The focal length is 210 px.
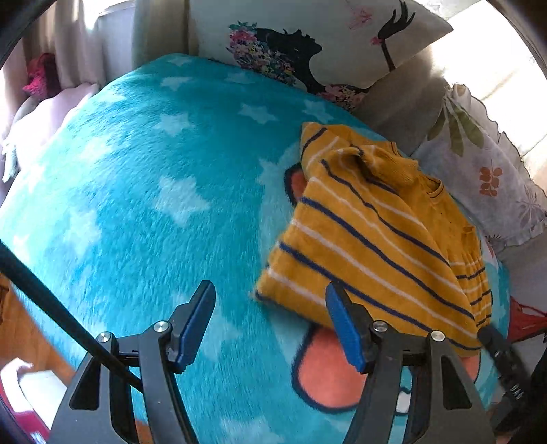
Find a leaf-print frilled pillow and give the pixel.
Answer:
(485,177)

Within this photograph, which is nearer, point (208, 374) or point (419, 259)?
point (208, 374)

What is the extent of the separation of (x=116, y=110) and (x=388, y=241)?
387 millimetres

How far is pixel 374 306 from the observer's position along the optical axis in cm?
15.7

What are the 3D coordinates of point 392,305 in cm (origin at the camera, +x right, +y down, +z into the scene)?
(11.2, 7.0, 16.2)

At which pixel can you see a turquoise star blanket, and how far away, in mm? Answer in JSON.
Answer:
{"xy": [154, 191], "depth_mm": 181}

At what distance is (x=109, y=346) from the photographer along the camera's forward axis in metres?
0.052

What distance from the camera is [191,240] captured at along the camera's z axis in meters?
0.174

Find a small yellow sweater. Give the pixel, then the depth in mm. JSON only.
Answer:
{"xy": [376, 235], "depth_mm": 175}

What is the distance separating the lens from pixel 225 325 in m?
0.152

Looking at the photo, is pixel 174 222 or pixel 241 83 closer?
pixel 174 222

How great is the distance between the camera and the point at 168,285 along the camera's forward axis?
0.154 metres

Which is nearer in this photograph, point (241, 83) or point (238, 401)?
point (238, 401)

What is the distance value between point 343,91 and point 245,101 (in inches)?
6.46

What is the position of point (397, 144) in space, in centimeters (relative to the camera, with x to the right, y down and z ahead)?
(27.0, -18.0, 36.1)

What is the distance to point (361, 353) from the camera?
62mm

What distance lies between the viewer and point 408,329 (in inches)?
6.17

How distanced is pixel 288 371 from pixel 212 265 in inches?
4.40

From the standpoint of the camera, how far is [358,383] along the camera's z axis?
0.497 feet

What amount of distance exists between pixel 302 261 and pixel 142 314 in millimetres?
137
